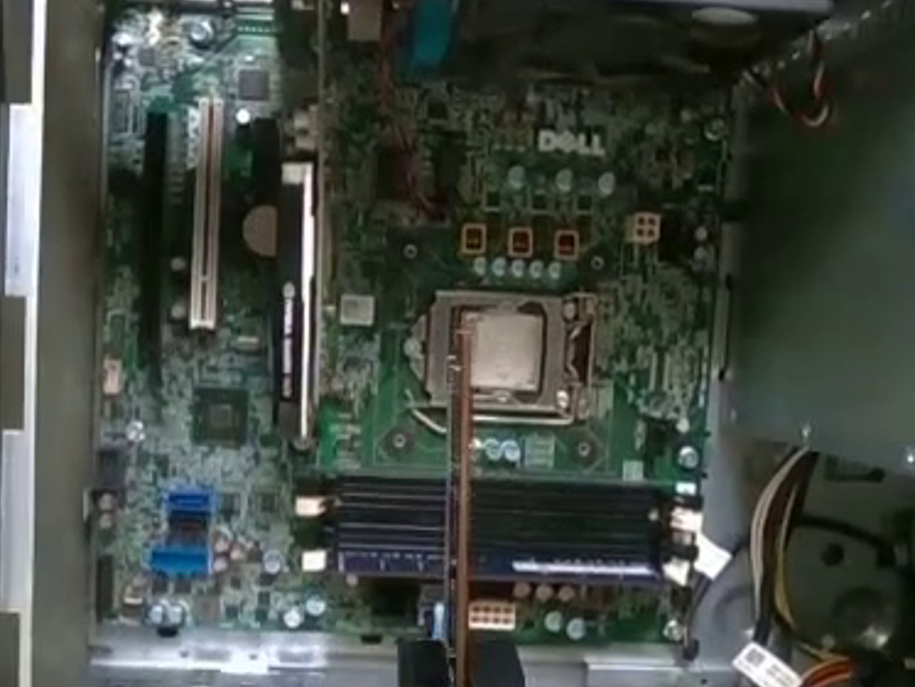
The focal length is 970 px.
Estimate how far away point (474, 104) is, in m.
0.382
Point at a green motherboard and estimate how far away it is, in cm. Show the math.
Position in the image: (543, 212)
Endpoints: (101, 317), (709, 339)
Size in pixels = √((709 - 101)² + (339 - 317)²) = 608 px
Real size ≈ 24.3 cm
Depth = focal length · real size / size in pixels = 970 · 24.3 / 608 = 38.8 cm
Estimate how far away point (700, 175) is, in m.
0.385
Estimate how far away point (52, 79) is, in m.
0.315
